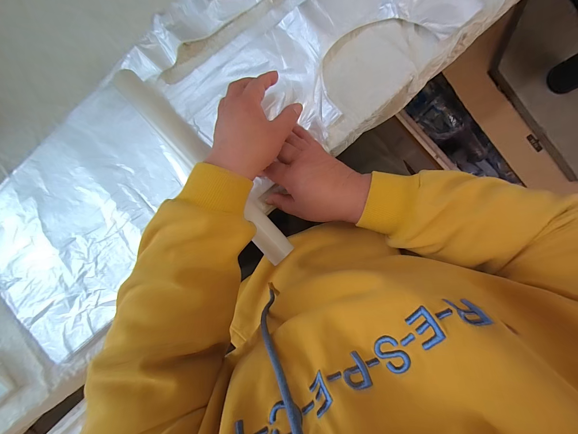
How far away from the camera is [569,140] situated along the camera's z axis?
1.656ft

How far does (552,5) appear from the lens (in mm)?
506

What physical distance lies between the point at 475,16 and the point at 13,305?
0.798m

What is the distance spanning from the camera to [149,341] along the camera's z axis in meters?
0.195

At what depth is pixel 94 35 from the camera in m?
0.399

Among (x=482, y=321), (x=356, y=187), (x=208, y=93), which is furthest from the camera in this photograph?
(x=208, y=93)

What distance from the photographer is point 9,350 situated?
427 millimetres

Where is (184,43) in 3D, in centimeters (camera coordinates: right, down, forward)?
(-15.7, -26.1, 37.2)

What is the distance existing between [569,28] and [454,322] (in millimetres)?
745

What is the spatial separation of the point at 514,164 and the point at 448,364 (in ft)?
2.064

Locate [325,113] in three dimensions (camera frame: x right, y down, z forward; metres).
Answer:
(0.051, -0.143, 0.343)

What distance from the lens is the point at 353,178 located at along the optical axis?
0.288 meters

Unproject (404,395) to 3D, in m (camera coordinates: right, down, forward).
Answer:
(0.072, 0.111, 0.154)

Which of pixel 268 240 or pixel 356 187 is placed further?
pixel 268 240

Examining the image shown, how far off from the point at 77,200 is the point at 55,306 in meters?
0.175

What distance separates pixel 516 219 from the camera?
227 millimetres

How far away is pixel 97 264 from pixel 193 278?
0.273 metres

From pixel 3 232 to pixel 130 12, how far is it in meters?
0.411

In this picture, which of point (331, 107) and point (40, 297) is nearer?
point (331, 107)

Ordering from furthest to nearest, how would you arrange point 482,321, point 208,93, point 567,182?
point 567,182 → point 208,93 → point 482,321

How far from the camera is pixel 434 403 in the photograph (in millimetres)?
147

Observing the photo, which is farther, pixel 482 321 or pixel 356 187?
pixel 356 187

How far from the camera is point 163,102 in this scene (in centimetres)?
36.9
